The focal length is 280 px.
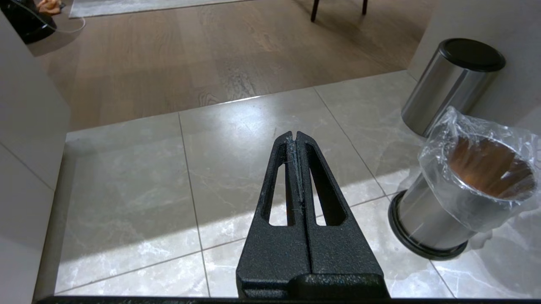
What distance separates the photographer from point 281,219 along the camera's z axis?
826 mm

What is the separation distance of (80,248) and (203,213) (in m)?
0.35

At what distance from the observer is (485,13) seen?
95.6 centimetres

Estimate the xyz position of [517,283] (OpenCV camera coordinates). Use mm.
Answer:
(672, 349, 741)

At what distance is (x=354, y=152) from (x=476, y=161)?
394 mm

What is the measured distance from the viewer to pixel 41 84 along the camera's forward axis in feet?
2.74

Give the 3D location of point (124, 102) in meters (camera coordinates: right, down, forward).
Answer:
(-0.631, -0.227, 1.203)

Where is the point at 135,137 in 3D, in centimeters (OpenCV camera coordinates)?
(-51.2, -6.5, 105.6)

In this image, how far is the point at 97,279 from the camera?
725 millimetres

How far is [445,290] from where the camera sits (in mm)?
726

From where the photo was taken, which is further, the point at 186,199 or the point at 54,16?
the point at 54,16

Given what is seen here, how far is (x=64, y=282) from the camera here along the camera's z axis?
72.0 centimetres

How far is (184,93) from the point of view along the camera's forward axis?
49.41 inches

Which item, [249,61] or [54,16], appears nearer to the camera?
[249,61]

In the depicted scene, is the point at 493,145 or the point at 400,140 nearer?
the point at 493,145

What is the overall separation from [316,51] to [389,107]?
1.777 ft

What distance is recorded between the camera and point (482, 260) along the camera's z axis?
0.78 m

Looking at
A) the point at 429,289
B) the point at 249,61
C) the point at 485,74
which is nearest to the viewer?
the point at 429,289

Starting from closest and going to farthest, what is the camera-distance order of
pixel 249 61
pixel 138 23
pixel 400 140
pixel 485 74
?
pixel 485 74
pixel 400 140
pixel 249 61
pixel 138 23

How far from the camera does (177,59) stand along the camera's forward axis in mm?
1440

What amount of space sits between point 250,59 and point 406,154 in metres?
0.90

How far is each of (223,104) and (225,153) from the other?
0.28 meters

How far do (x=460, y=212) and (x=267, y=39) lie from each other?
1.35 metres
